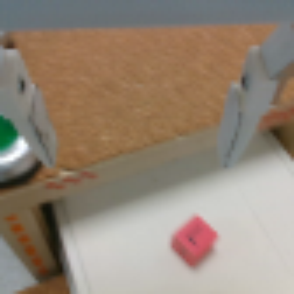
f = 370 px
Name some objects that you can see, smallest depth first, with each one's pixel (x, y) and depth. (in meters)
1. pink cube: [197, 236]; 0.389 m
2. white drawer: [113, 236]; 0.412 m

